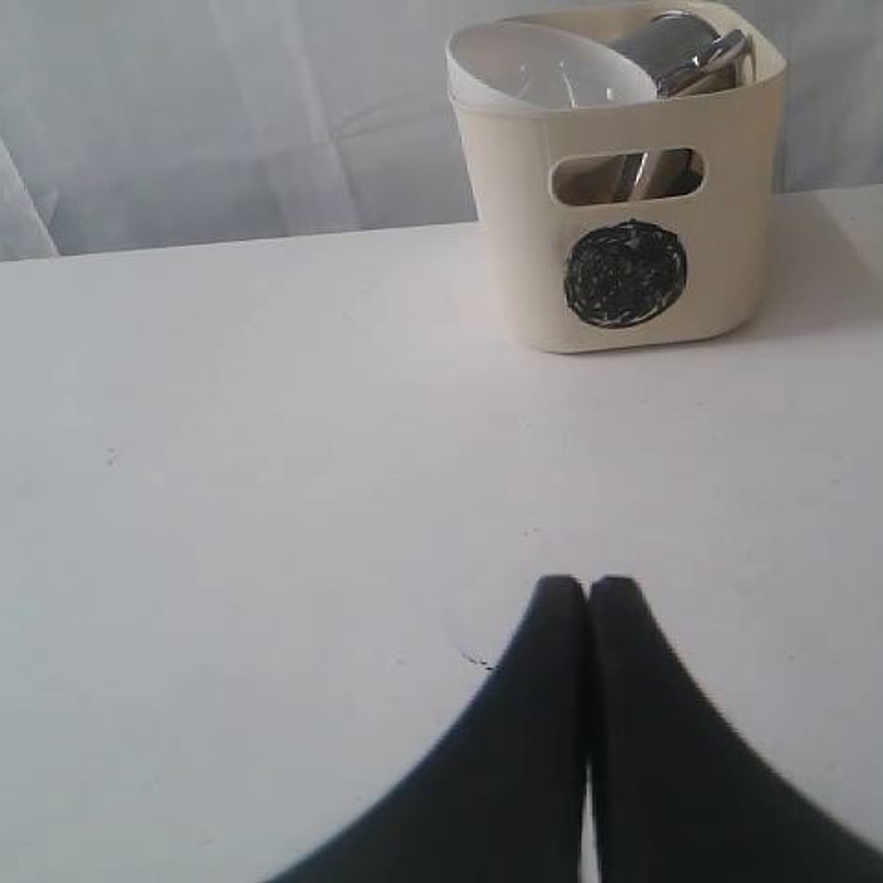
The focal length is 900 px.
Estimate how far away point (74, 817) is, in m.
0.30
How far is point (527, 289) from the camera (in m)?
0.50
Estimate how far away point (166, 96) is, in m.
0.73
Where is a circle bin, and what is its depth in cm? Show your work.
Pixel: (653, 271)
Opposite edges: (473, 191), (773, 160)
Size in the image = √((773 − 473)² + (191 − 160)²) = 302 px
True size ≈ 15.8 cm
Distance from the camera = focal length × true size ÷ size in the image = 900 × 15.8 ÷ 302 = 47.1 cm
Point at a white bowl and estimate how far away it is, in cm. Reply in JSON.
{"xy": [514, 65], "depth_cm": 50.2}
